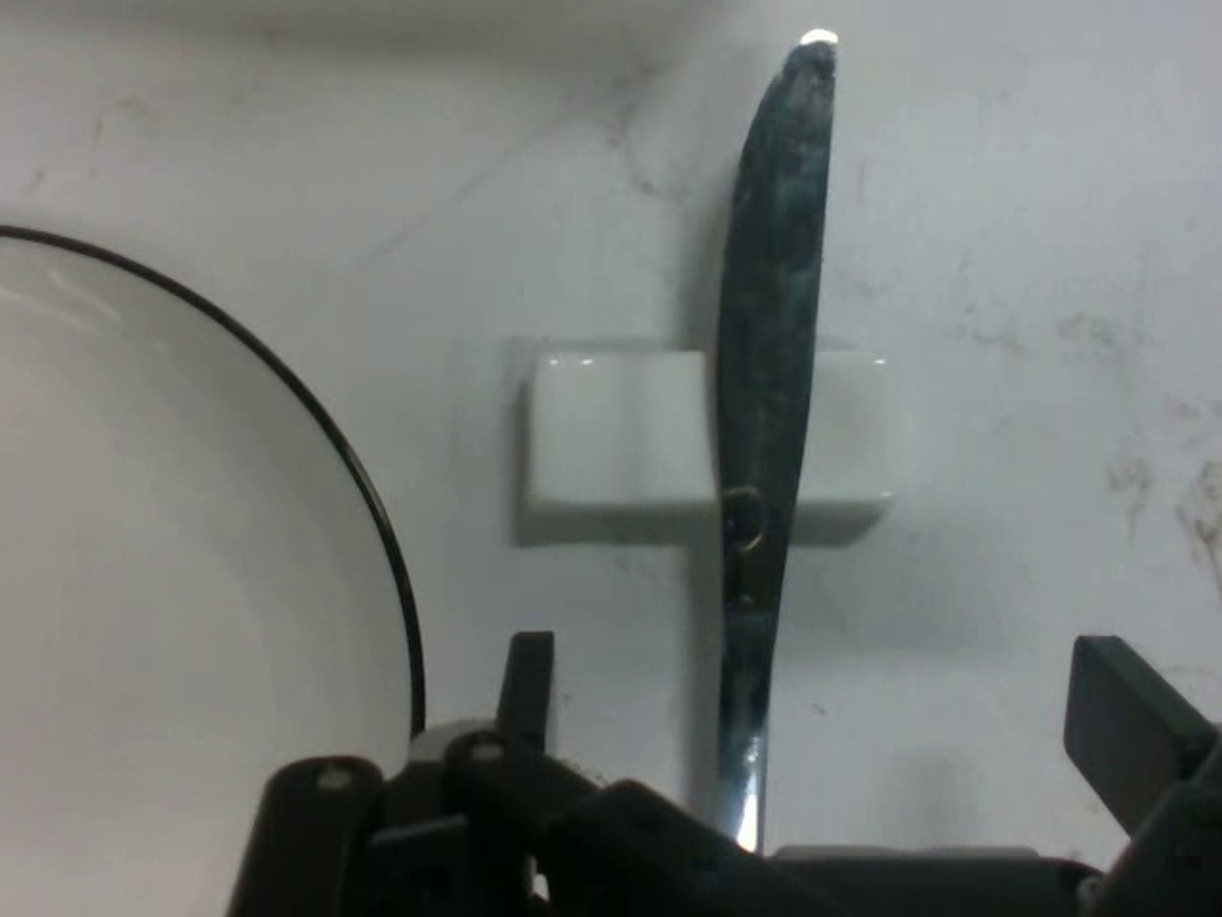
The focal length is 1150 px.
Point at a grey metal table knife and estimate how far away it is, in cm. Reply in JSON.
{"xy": [774, 249], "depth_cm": 21.3}
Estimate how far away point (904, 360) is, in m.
0.234
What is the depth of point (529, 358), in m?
0.233
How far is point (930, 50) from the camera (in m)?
0.246
